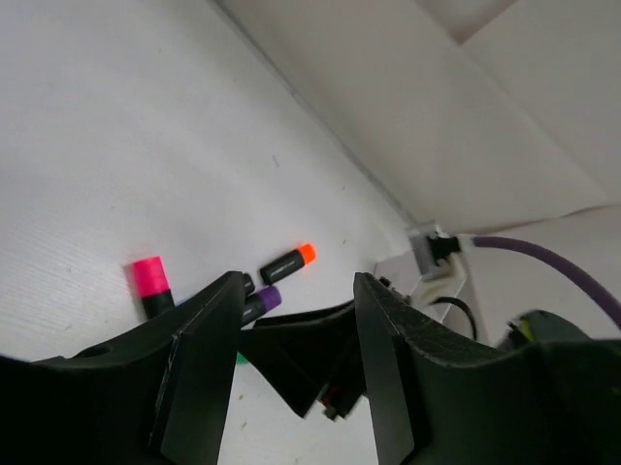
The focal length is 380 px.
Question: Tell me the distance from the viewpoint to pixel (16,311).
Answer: 261 millimetres.

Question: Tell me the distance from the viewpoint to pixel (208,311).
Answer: 101 millimetres.

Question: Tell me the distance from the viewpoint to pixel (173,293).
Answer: 361 millimetres.

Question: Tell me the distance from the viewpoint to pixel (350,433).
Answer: 512 millimetres.

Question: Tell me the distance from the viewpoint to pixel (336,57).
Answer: 619 millimetres.

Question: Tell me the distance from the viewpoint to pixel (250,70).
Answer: 572 millimetres.

